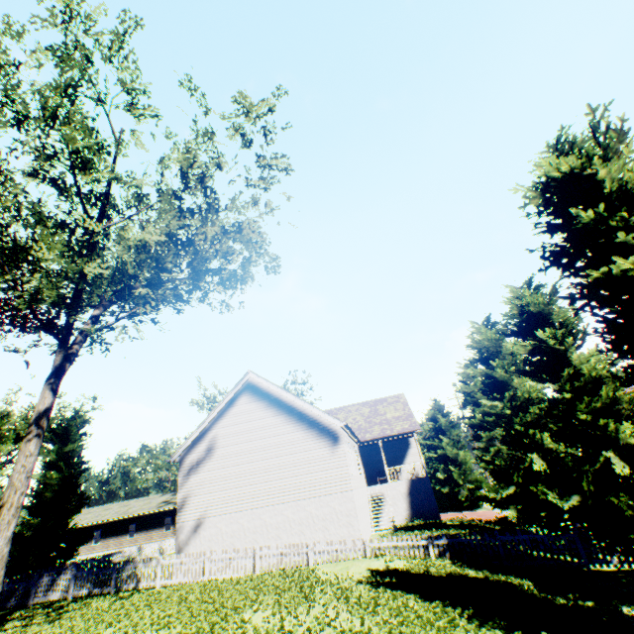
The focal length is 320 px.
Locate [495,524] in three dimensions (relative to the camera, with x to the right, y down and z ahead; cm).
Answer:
(1046, 1214, 1855)

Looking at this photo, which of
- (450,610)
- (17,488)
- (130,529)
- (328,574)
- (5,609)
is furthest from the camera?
(130,529)

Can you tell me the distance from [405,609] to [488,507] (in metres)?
31.6

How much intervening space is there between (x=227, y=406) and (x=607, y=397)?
18670mm

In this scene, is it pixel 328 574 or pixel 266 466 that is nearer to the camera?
pixel 328 574

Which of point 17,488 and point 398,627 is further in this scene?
point 17,488

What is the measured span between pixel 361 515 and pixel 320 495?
112 inches

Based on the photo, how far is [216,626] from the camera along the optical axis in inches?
335

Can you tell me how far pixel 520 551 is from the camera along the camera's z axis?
40.0ft

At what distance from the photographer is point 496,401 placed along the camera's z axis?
16.6 metres

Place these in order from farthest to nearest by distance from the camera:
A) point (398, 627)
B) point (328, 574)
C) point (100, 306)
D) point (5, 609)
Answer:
point (5, 609)
point (100, 306)
point (328, 574)
point (398, 627)

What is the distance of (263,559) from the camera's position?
1631cm

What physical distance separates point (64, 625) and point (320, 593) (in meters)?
9.54

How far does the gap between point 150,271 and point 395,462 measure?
81.3 ft

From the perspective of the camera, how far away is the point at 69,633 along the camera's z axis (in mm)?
10344

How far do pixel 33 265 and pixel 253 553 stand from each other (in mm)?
17587

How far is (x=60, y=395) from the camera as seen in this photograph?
45625 mm

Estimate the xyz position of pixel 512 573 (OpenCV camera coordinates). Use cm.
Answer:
(703, 920, 1139)

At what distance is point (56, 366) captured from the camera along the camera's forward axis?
41.8 feet

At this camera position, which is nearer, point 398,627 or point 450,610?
point 398,627

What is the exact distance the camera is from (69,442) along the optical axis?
25422mm

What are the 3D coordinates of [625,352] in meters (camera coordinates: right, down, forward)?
(7.95, 0.91, 8.17)

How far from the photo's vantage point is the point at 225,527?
17344 millimetres
